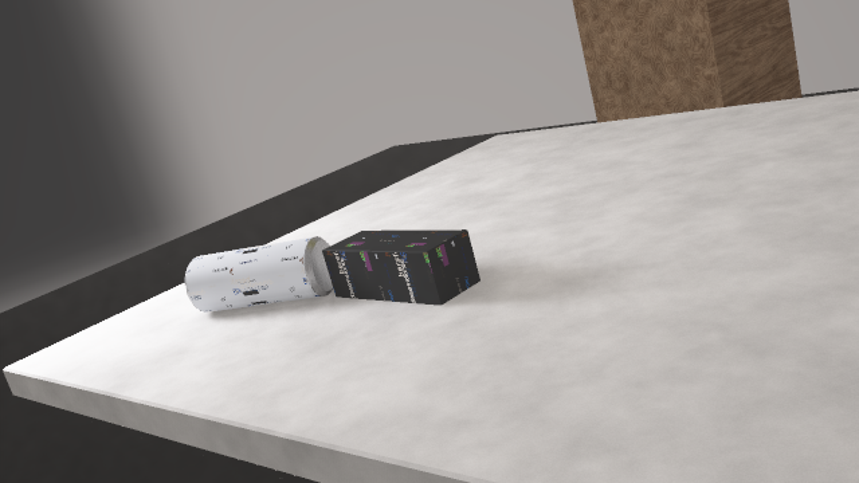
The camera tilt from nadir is 75°.
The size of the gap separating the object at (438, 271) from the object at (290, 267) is 8 millimetres.
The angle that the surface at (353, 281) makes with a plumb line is 0°.
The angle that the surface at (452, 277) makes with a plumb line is 0°.
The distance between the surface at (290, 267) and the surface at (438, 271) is 150 millimetres.
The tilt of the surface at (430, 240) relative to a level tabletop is 1°.
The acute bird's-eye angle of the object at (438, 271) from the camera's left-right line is 43°.
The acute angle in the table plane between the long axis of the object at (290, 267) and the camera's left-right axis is 19°.
